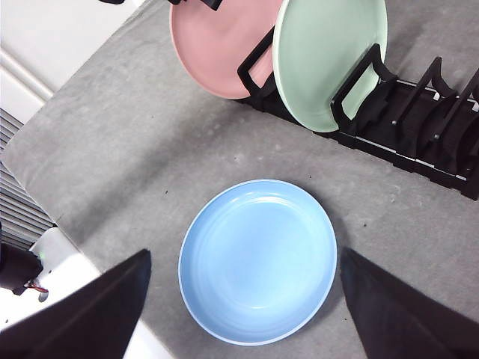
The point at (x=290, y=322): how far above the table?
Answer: 0.018 m
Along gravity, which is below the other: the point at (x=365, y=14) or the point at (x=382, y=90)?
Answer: The point at (x=382, y=90)
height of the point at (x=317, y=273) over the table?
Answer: 0.018 m
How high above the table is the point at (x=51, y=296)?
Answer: 0.000 m
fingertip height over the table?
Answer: 0.282 m
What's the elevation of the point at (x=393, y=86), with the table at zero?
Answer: 0.017 m
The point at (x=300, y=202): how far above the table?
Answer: 0.029 m
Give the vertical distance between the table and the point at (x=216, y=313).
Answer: 0.015 m
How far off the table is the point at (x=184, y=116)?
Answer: 0.000 m
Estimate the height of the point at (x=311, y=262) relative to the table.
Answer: 0.016 m
